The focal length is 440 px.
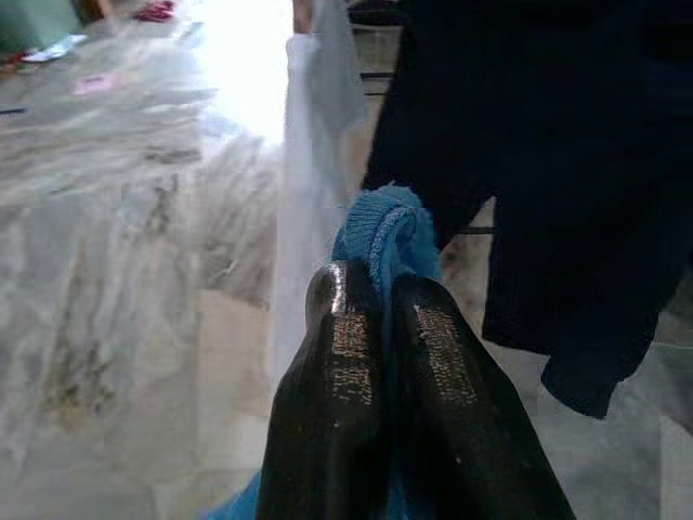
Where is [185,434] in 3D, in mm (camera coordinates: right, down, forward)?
(-306, 329, 822)

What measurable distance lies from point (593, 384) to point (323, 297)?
425 mm

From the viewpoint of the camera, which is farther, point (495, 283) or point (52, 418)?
point (52, 418)

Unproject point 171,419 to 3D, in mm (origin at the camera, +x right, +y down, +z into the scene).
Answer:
(-339, 306, 838)

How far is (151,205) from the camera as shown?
3.957 ft

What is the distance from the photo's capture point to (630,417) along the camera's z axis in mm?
816

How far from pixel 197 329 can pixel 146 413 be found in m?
0.19

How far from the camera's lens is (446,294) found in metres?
0.08

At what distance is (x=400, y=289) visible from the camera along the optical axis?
0.08m

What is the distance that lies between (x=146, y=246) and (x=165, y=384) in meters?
0.39

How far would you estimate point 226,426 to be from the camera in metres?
0.83

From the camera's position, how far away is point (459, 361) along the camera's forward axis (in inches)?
2.46

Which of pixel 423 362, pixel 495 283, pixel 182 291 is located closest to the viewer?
pixel 423 362

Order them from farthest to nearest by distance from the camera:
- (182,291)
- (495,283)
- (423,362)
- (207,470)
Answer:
(182,291) > (207,470) > (495,283) > (423,362)

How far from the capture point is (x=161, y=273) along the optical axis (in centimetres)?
105.2

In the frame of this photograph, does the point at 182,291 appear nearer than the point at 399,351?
No

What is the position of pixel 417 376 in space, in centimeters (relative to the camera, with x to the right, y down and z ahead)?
(1.0, 1.7, 6.3)

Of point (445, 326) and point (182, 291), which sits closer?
point (445, 326)

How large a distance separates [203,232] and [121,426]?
19.42 inches

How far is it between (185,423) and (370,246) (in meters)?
0.86

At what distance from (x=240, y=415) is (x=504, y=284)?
22.35 inches

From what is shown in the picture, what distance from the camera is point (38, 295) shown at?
3.358ft

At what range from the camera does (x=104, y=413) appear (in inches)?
33.44
